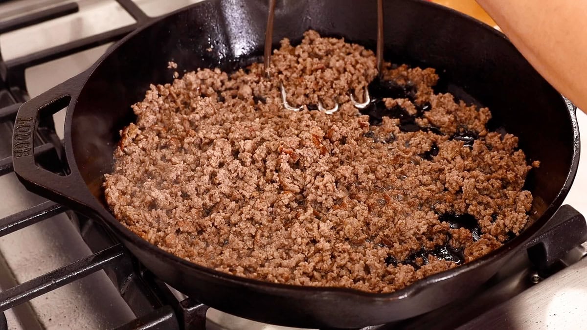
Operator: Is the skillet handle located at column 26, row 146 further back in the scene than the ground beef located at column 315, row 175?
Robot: no
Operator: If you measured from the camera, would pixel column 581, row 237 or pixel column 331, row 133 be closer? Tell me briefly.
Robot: Going with pixel column 581, row 237.
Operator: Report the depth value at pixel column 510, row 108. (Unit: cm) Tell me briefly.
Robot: About 62.7 cm from the camera.
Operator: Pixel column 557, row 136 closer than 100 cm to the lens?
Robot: yes
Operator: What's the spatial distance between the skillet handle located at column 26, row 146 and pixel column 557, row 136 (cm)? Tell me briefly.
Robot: About 33.0 cm, straight-line.
